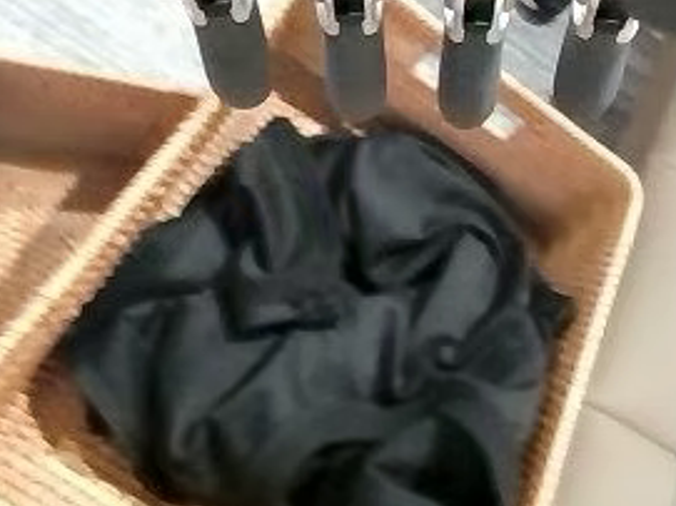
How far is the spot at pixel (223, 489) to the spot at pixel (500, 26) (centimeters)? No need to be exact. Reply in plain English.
Roughly 35 centimeters.
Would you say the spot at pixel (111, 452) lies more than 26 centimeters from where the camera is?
yes
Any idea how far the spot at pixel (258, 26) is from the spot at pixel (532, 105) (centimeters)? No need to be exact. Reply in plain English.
It's about 40 centimeters.
